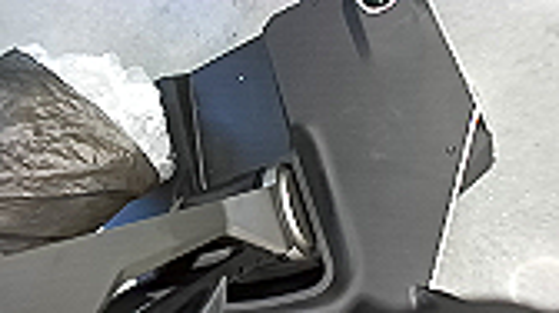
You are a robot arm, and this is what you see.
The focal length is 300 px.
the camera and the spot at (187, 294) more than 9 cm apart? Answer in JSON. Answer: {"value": true}
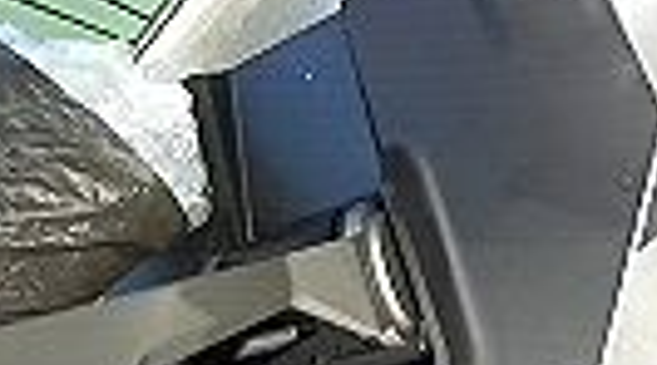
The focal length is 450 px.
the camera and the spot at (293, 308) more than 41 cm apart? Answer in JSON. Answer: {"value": false}
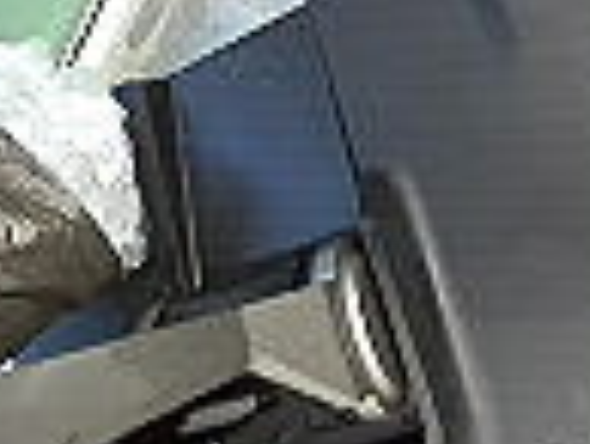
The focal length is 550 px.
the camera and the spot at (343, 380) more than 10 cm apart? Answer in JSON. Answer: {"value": true}
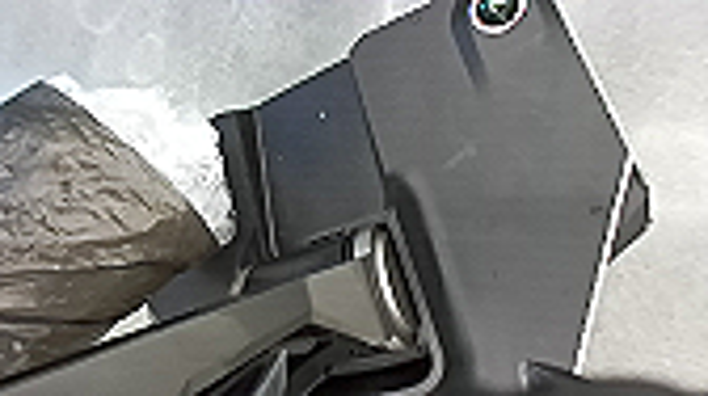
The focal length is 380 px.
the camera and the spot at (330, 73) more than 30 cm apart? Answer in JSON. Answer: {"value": true}
